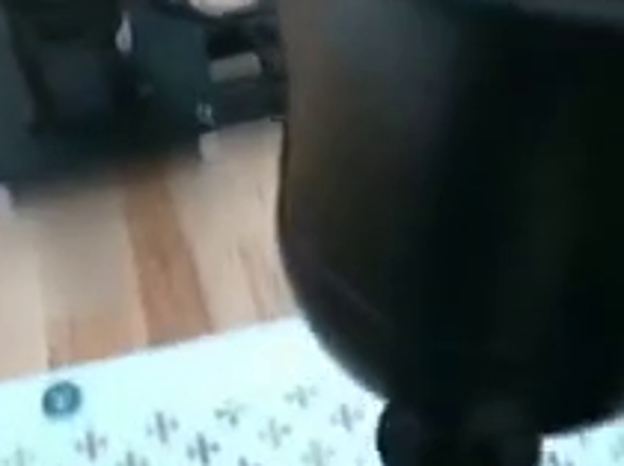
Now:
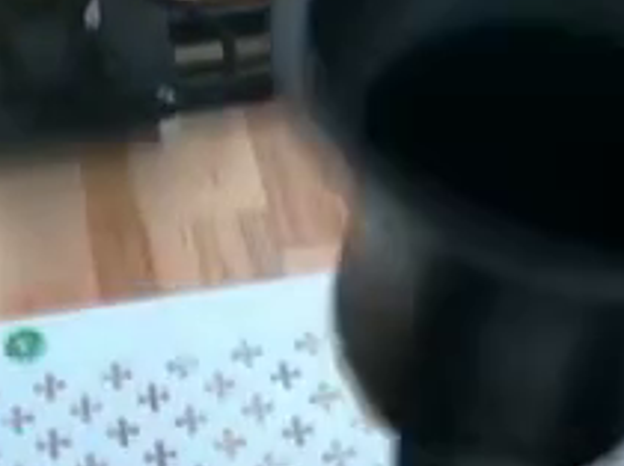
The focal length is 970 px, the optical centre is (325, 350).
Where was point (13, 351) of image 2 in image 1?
[50, 408]
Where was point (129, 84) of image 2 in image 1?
[165, 106]
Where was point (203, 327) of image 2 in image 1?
[252, 367]
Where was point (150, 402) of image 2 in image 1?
[199, 455]
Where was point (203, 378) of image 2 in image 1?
[256, 425]
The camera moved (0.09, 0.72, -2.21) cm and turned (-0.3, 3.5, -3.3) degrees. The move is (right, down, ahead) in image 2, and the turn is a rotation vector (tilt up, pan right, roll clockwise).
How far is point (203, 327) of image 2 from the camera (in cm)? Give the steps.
In image 1: (252, 367)
Lens distortion: small
Corrected for the turn = (252, 367) rotated by (0.3, -3.5, 3.3) degrees = (191, 356)
Parallax in y = 356 - 327 = 29 px
Pixels from centre = 356 - 350 = 6 px
Depth = (focal length * move down - pixels from centre * move ahead) / parallax = (970 * 0.72 - 6 * (-2.21)) / 29 = (698.4 - (-13.26)) / 29 = 711.66 / 29 = 24.5 cm
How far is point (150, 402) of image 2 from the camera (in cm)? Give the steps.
In image 1: (199, 455)
Lens distortion: small
Corrected for the turn = (199, 455) rotated by (0.3, -3.5, 3.3) degrees = (133, 442)
Parallax in y = 442 - 402 = 40 px
Pixels from centre = 442 - 350 = 92 px
Depth = (focal length * move down - pixels from centre * move ahead) / parallax = (970 * 0.72 - 92 * (-2.21)) / 40 = (698.4 - (-203.32)) / 40 = 901.72 / 40 = 22.5 cm
